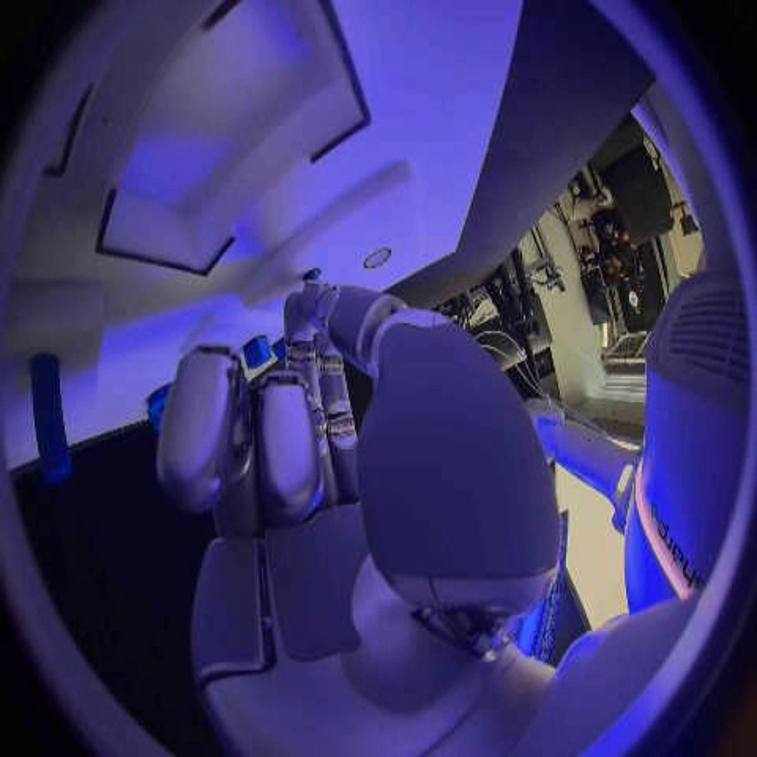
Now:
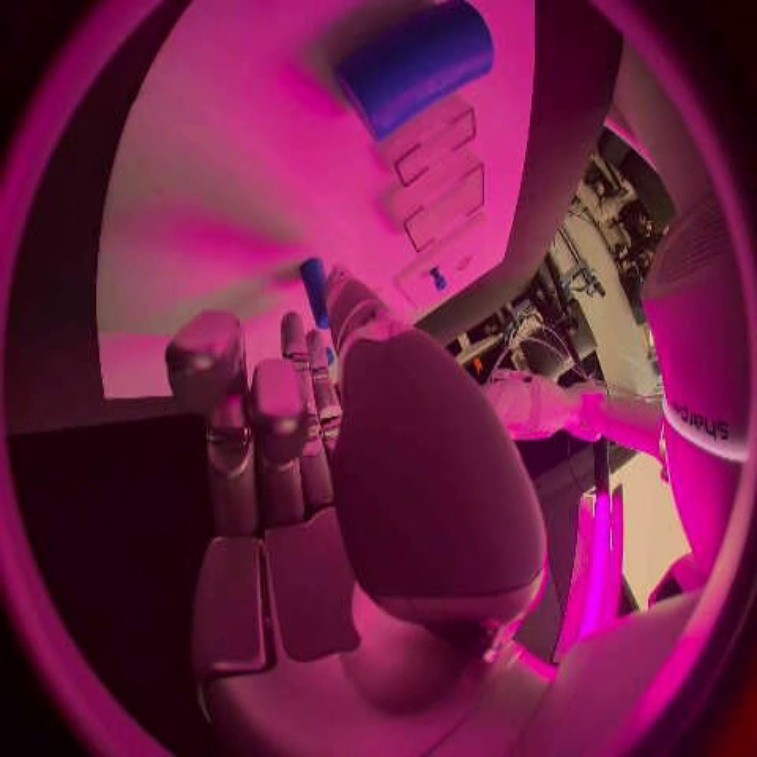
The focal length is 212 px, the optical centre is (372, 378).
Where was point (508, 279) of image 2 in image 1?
[463, 271]
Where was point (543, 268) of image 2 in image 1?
[507, 261]
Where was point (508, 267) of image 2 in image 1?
[463, 257]
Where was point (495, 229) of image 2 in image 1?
[441, 204]
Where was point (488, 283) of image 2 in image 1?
[433, 275]
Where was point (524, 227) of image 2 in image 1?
[492, 209]
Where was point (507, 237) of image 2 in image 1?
[462, 219]
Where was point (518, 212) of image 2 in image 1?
[485, 181]
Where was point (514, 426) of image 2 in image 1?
hidden
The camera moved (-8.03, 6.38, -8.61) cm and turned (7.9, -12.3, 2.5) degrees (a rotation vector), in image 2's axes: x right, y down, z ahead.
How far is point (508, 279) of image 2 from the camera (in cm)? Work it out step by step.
Same point in image 1: (463, 271)
Lens distortion: too large to triangulate
Estimated depth ~ 41.3 cm
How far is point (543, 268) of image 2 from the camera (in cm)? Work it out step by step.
Same point in image 1: (507, 261)
Lens distortion: too large to triangulate
Estimated depth ~ 48.4 cm
